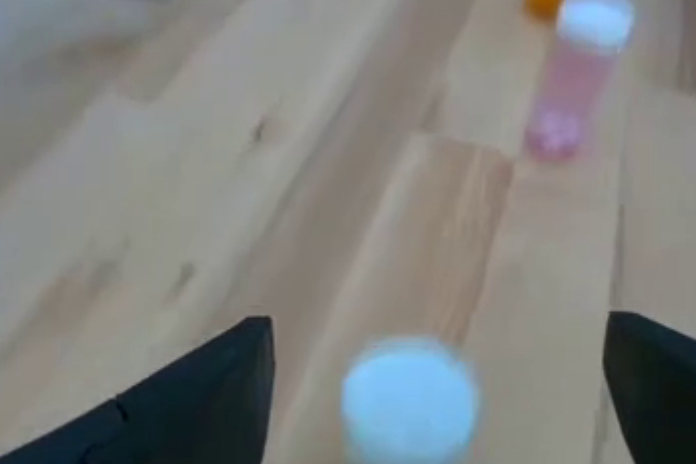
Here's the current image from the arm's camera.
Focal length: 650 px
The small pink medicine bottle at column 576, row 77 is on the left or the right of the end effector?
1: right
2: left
1
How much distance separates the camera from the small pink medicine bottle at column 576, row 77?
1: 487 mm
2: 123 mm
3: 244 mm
3
